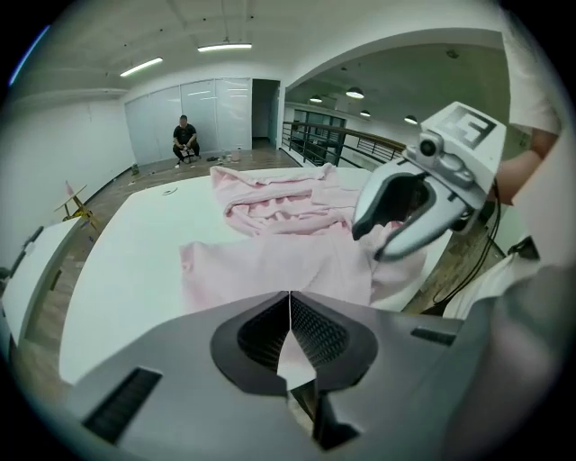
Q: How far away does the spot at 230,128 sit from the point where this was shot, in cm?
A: 369.0cm
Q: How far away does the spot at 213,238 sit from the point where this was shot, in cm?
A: 24.2cm
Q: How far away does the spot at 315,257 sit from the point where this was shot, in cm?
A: 22.2cm
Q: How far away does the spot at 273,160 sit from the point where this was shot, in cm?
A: 333.2cm
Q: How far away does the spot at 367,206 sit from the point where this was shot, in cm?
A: 12.5cm
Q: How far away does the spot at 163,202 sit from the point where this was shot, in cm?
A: 32.2cm
